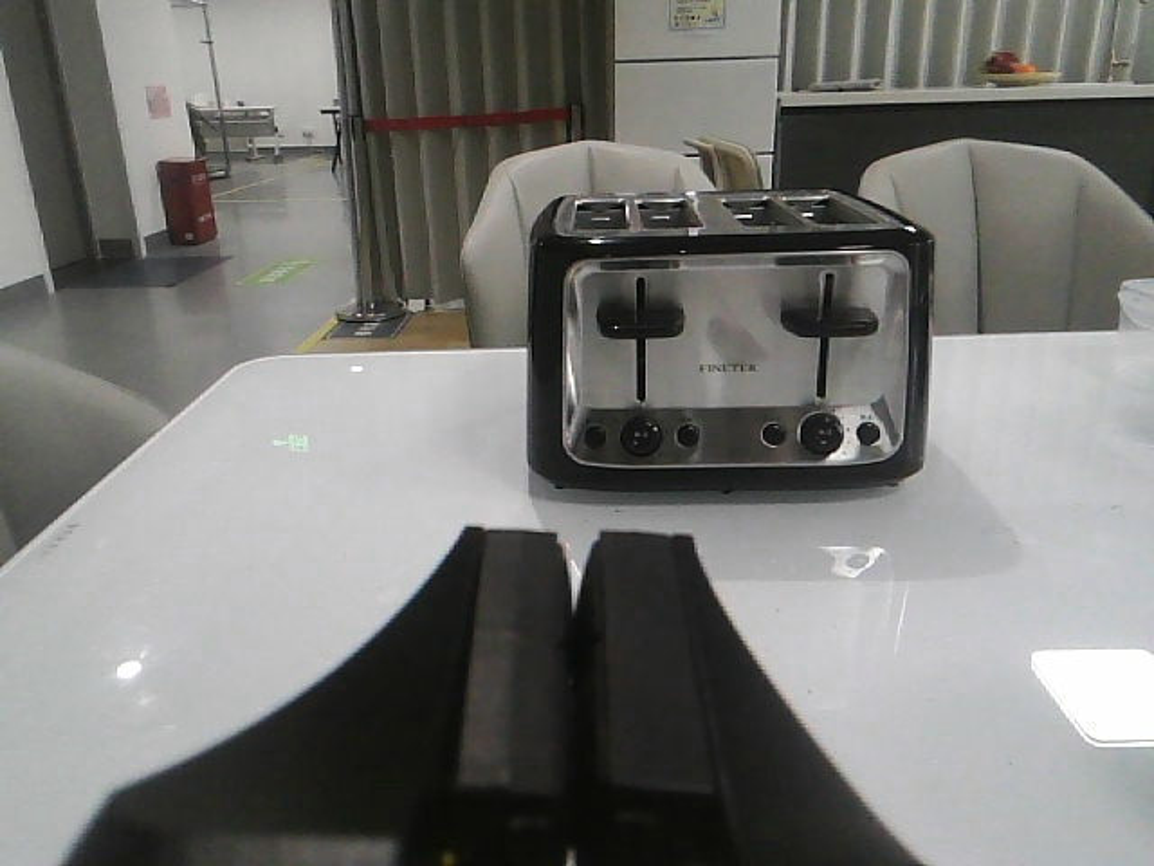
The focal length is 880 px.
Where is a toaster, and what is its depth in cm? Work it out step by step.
Location: (731, 341)
Opposite edges: (529, 340), (929, 340)
Apparent size = 929 - 529 = 400 px
Actual size ≈ 25.2 cm
Distance from the camera = focal length × actual size / apparent size = 880 × 25.2 / 400 = 55.4 cm
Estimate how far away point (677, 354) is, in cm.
56.2
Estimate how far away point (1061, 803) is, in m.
0.341
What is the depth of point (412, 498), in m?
0.608
